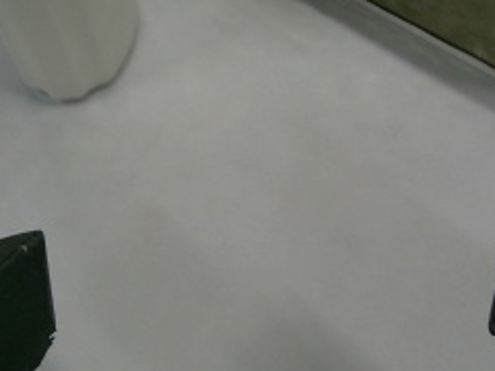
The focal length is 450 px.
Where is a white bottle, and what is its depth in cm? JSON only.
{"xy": [62, 13], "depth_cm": 16.8}
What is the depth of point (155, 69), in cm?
21.1
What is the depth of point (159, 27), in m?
0.23
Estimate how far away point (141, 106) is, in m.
0.20
